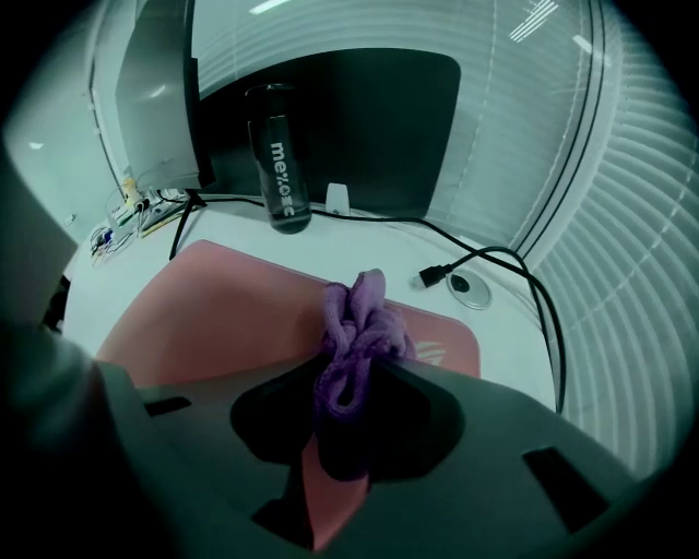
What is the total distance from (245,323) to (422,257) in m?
0.23

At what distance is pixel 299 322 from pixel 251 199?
1.140 feet

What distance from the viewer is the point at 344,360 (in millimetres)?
87

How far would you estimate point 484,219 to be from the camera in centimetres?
23.9

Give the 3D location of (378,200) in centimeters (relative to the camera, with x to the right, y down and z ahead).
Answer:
(4.6, -12.1, 24.9)

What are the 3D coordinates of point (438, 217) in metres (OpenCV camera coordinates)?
(0.165, -0.108, 0.277)

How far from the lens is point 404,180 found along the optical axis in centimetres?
21.2

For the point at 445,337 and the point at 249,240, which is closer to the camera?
the point at 445,337

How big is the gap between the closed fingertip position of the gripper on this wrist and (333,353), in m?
0.02

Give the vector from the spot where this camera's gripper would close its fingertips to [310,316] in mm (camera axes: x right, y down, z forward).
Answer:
(-31, -14, 49)

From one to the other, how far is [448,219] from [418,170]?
123 mm

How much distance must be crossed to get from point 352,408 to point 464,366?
0.366 feet

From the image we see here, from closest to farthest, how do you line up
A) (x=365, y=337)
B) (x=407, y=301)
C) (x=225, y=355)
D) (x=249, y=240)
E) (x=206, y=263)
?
(x=365, y=337), (x=225, y=355), (x=407, y=301), (x=206, y=263), (x=249, y=240)

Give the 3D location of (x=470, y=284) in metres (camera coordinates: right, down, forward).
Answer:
(0.158, 0.011, 0.189)

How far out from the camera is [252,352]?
0.13m

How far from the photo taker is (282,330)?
0.471 ft

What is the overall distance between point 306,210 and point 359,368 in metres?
0.23

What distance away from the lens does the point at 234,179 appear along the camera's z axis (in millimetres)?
310

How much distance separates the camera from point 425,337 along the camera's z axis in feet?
0.47

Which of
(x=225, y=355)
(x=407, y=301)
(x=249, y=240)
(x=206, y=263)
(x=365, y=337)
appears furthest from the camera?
(x=249, y=240)

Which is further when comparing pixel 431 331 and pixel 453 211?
pixel 453 211

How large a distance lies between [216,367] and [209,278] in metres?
0.12

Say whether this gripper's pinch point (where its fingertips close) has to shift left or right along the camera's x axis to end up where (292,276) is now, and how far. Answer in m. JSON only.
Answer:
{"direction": "left", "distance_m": 0.060}

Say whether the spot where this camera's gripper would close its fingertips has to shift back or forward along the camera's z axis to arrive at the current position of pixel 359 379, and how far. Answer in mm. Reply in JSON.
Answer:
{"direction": "back", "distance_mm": 21}

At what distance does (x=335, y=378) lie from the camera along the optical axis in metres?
0.08

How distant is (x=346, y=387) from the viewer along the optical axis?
0.09 metres

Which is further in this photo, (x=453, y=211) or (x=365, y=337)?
(x=453, y=211)
